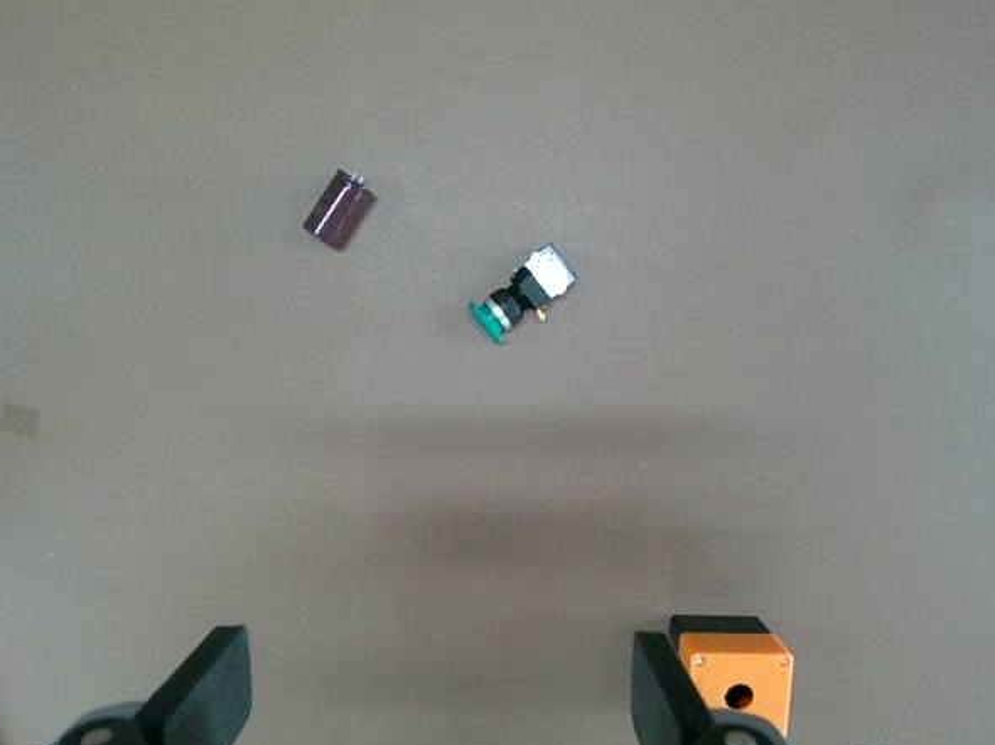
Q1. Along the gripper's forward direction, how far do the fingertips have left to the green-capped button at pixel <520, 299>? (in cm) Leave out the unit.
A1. 34.0

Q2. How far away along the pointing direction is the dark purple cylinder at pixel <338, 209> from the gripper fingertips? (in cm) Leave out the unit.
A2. 33.7

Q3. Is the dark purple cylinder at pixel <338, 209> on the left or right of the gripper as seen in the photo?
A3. left

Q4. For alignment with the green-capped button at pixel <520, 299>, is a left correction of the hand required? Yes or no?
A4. no

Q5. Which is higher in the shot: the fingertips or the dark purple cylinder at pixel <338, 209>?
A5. the dark purple cylinder at pixel <338, 209>

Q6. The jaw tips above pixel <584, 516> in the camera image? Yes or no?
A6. no

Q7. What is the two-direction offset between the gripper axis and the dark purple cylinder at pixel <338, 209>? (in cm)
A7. left 9.8, then up 16.7

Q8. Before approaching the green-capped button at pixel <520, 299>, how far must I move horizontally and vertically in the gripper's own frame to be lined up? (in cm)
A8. right 3.7, then up 10.2

